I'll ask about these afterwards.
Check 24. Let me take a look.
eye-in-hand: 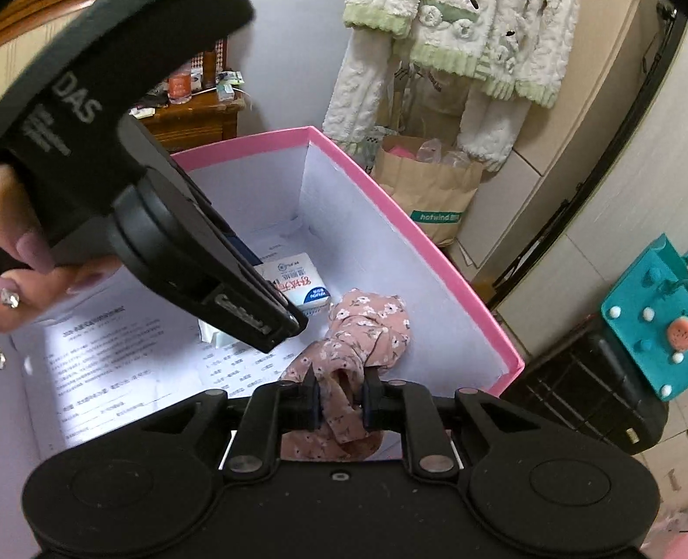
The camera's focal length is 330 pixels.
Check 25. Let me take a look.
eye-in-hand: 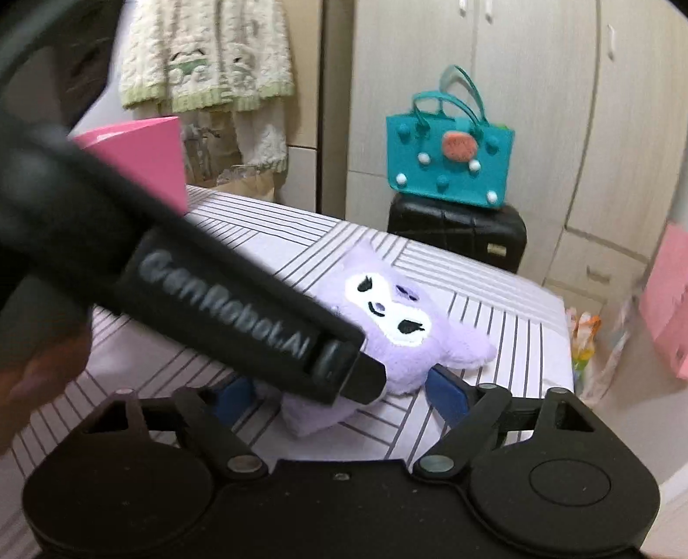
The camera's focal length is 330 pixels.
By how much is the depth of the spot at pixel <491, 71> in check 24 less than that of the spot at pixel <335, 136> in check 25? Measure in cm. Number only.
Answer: 52.6
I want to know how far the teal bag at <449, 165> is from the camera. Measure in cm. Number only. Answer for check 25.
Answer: 68.6
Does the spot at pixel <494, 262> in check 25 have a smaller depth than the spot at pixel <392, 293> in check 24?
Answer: No.
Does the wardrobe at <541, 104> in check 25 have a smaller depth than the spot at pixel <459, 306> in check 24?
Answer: No.
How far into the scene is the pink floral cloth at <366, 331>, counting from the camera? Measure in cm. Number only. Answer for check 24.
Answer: 14.9
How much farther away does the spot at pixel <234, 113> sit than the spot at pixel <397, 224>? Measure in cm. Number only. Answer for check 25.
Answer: 20.9
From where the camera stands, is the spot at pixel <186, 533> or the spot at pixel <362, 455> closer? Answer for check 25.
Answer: spot at pixel <186, 533>
